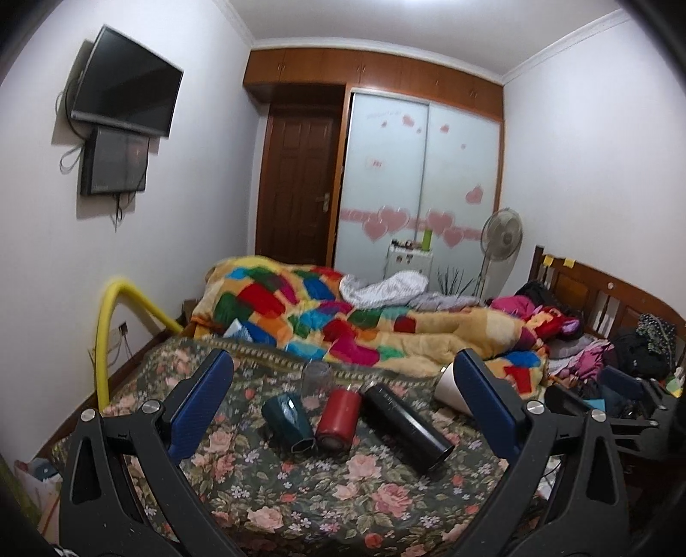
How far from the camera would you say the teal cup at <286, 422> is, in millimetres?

357 millimetres

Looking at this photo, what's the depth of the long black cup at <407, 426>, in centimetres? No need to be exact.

37 centimetres

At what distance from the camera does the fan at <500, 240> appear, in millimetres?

1750 millimetres

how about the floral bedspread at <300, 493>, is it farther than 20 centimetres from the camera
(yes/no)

yes

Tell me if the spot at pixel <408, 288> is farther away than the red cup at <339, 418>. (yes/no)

yes

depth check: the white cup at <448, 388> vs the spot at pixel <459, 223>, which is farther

the spot at pixel <459, 223>

